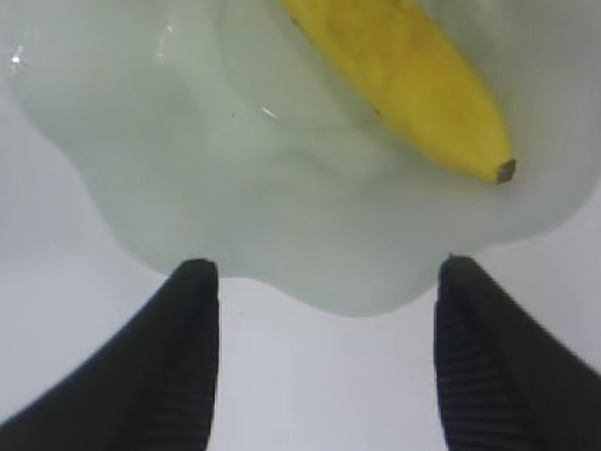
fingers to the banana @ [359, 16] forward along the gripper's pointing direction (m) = 0.15
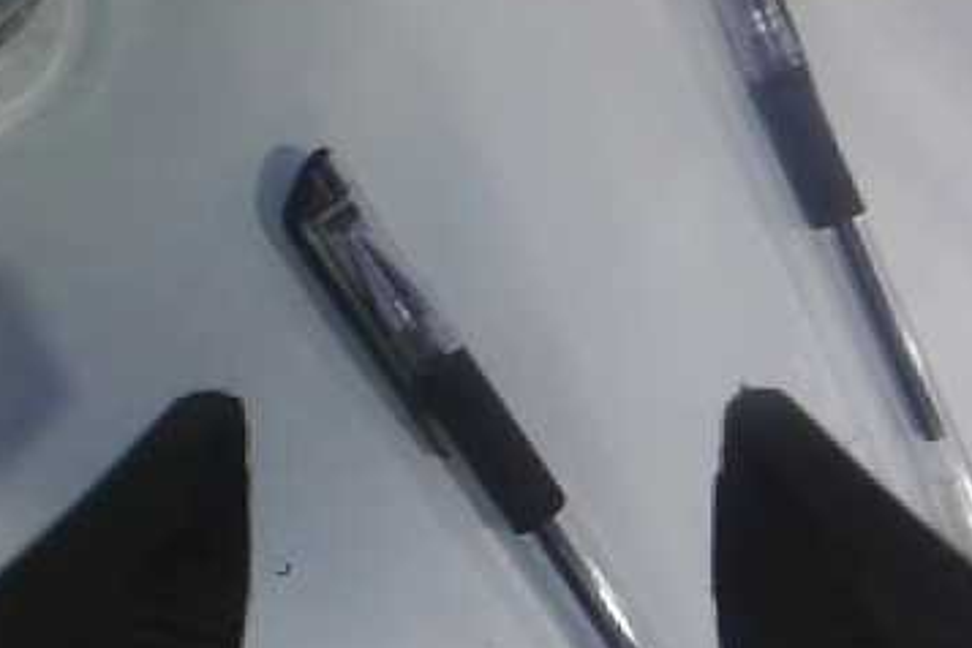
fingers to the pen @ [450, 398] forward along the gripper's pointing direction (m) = 0.08
